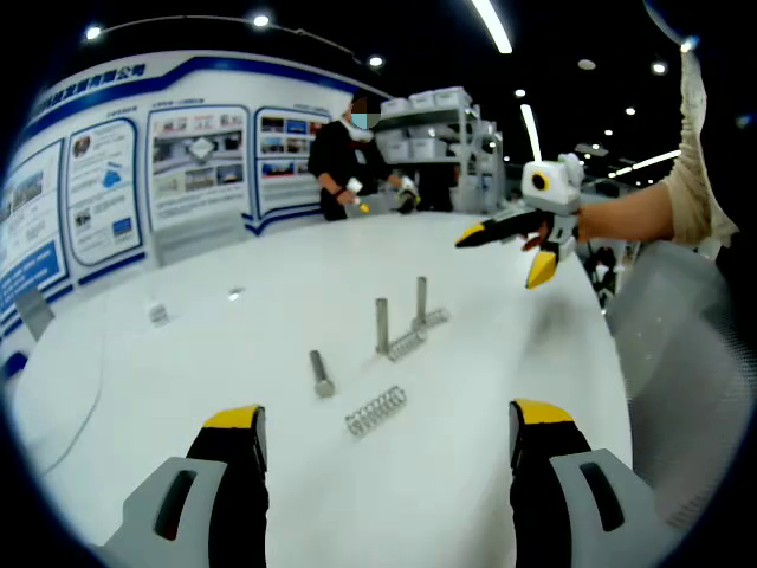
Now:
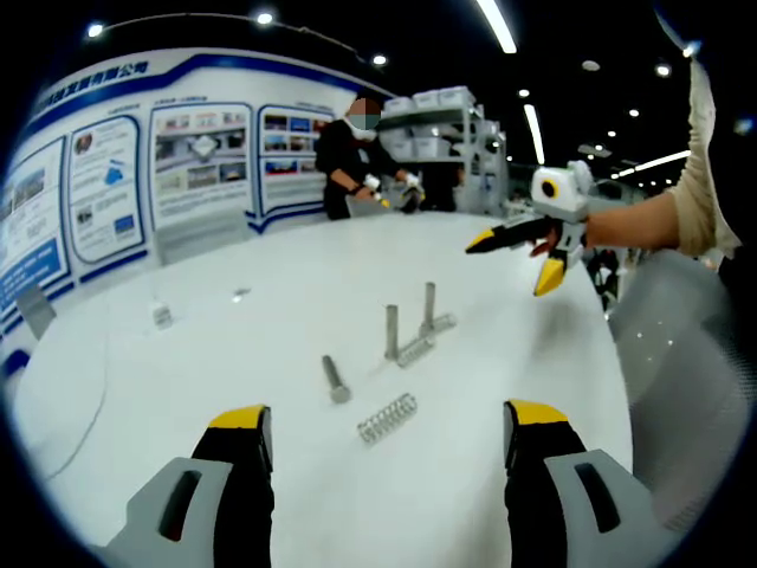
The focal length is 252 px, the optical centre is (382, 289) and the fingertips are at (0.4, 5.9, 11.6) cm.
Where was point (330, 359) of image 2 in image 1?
[318, 353]
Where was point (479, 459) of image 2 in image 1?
[479, 457]
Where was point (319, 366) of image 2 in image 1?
[307, 361]
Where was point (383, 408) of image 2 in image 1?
[372, 401]
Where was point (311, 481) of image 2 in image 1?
[299, 475]
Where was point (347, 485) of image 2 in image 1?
[334, 479]
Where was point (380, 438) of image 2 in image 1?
[368, 431]
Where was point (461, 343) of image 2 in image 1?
[455, 338]
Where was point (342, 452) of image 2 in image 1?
[332, 446]
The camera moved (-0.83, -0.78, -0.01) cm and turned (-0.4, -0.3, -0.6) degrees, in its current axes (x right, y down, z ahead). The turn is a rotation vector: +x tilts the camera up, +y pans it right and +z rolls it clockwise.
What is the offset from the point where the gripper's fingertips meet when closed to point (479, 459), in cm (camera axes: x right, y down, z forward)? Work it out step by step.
Match in image 1: (479, 457)
Lens distortion: too large to triangulate
Estimated depth ~ 13.9 cm
Right of the camera ~ 6.9 cm
Down from the camera ~ 12.1 cm
Offset = (right, down, depth) - fingertips = (6.9, 12.1, 13.9) - (0.4, 5.9, 11.6) = (6.5, 6.2, 2.3) cm
Between the fingers? no
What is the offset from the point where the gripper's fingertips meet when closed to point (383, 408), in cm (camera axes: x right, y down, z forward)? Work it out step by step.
Match in image 1: (372, 401)
Lens distortion: too large to triangulate
Estimated depth ~ 18.5 cm
Right of the camera ~ 0.1 cm
Down from the camera ~ 9.5 cm
Offset = (right, down, depth) - fingertips = (0.1, 9.5, 18.5) - (0.4, 5.9, 11.6) = (-0.3, 3.6, 6.9) cm
Between the fingers? no
